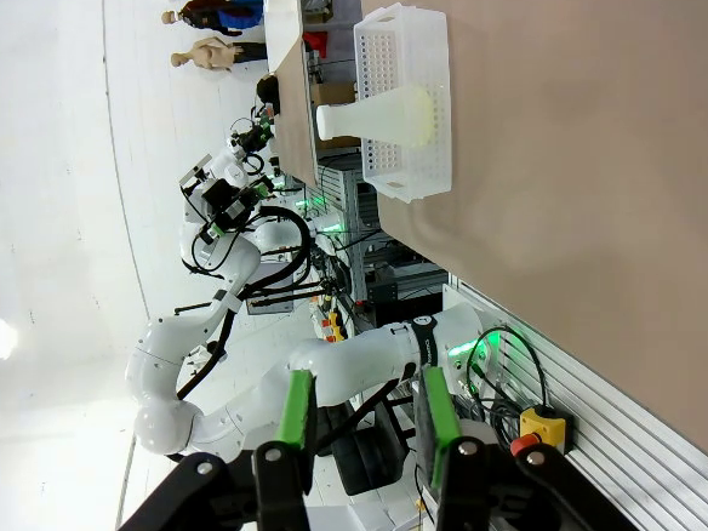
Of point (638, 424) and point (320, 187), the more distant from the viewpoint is point (320, 187).
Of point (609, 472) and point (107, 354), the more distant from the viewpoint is point (107, 354).
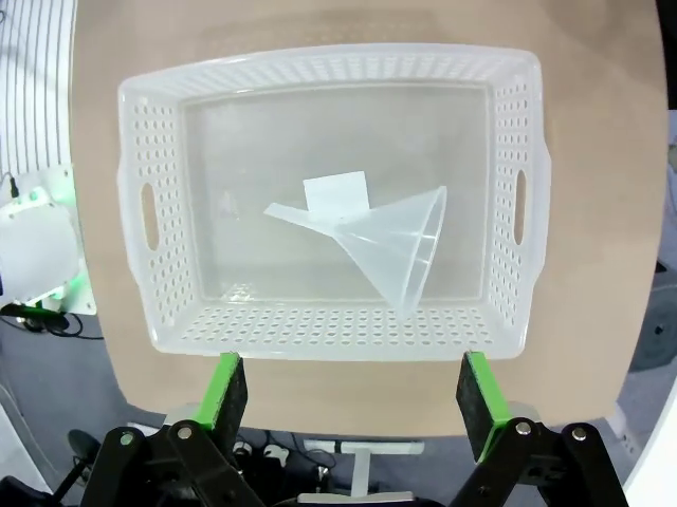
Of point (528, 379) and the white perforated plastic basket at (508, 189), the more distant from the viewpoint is point (528, 379).
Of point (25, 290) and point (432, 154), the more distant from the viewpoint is point (25, 290).
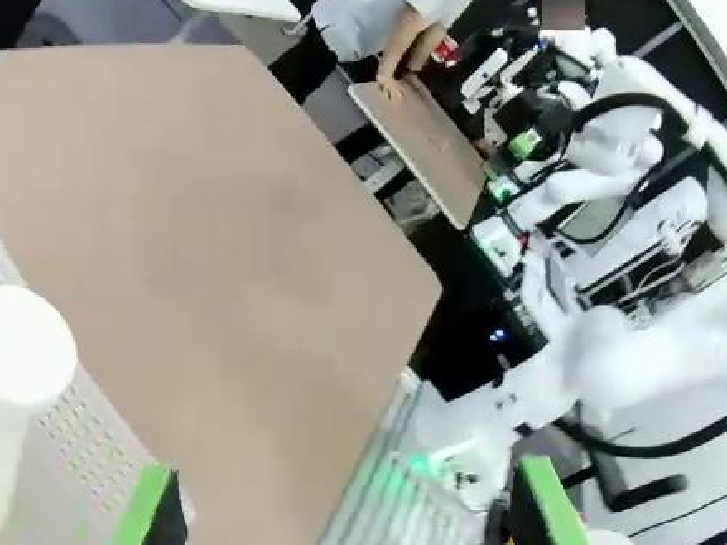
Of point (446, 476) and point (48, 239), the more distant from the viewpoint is point (446, 476).
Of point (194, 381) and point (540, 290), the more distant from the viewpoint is point (540, 290).
